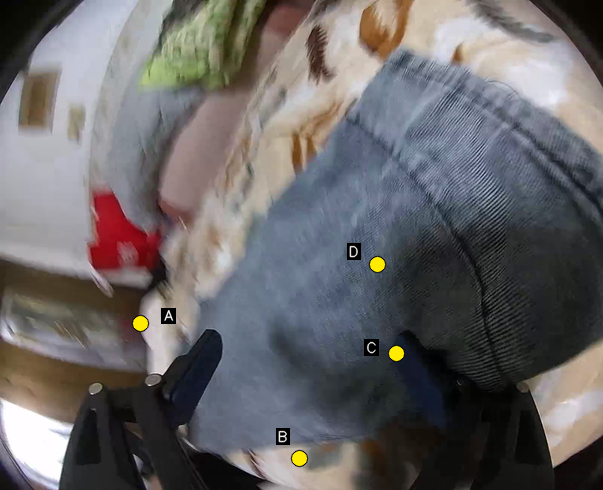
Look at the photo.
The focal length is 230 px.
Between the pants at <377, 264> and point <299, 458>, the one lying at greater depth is point <299, 458>.
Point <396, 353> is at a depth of 9.1 centimeters.
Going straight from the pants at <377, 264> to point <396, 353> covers 4.3 centimeters.
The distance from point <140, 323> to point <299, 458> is 147.1 centimeters.
